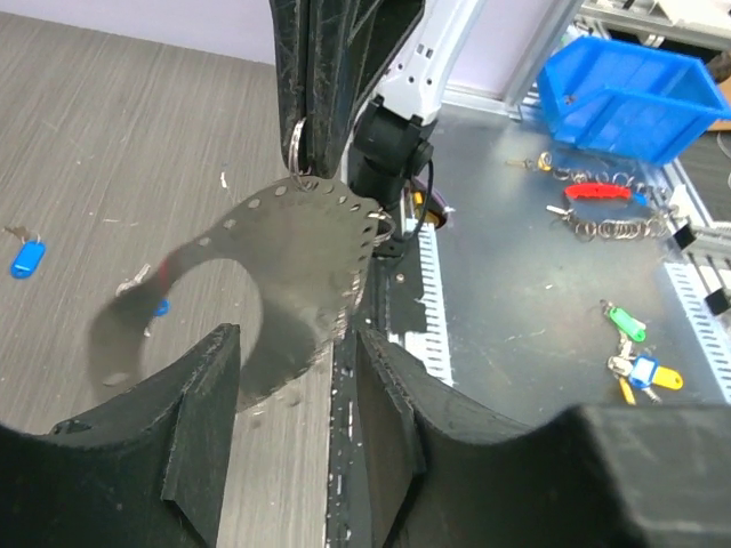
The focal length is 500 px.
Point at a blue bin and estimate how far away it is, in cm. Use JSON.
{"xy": [632, 99], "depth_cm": 72.3}
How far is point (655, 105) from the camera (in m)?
0.73
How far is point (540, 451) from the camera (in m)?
0.04
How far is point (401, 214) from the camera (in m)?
0.65
